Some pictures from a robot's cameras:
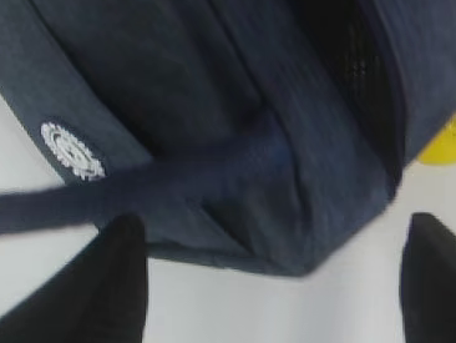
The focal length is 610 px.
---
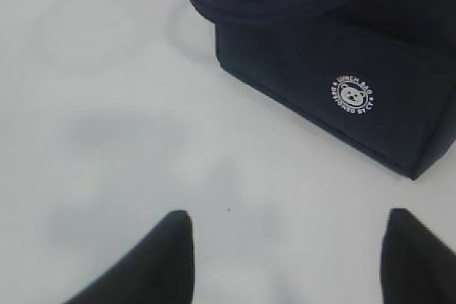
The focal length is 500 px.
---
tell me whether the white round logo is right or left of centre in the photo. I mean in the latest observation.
right
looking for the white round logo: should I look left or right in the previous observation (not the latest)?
left
